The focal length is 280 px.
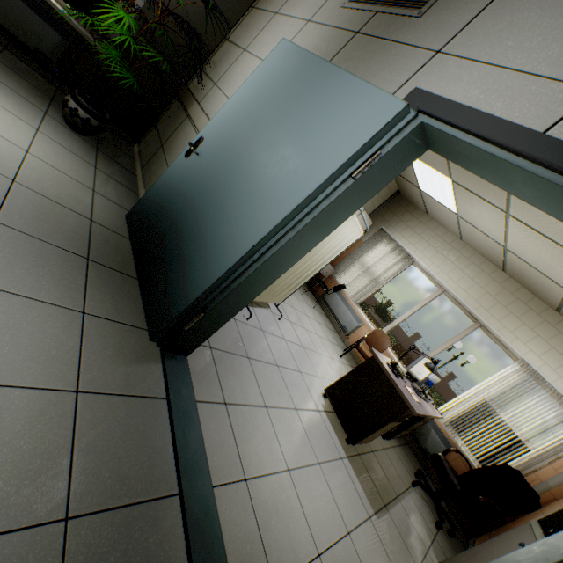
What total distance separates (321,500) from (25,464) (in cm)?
200

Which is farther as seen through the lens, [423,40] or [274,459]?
[274,459]

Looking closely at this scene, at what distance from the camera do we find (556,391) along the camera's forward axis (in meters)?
4.27

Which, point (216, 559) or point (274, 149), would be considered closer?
point (216, 559)

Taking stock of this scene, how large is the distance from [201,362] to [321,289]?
5499mm

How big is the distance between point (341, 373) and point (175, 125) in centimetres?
444

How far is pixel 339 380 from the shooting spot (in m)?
3.49

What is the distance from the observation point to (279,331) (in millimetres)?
3861

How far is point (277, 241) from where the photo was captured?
165 centimetres

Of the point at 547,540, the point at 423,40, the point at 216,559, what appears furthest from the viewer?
the point at 423,40

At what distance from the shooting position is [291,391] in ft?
9.84

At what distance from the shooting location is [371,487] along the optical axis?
2959 millimetres

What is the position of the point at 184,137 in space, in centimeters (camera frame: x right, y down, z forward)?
(-111, -164, 322)

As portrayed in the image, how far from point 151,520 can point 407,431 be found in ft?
14.0

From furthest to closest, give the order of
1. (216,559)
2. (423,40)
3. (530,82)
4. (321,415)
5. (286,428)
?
(321,415) → (286,428) → (423,40) → (216,559) → (530,82)

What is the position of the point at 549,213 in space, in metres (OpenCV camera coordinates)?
(1.07, -0.27, 1.13)

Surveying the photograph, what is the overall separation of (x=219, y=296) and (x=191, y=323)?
0.25m

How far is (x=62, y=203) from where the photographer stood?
2137 mm

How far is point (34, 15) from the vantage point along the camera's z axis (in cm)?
295

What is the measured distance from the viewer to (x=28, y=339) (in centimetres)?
132

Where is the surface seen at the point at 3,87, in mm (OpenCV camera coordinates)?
(-2532, -1770, 2568)

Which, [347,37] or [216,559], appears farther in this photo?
[347,37]

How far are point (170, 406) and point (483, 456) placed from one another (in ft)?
16.6
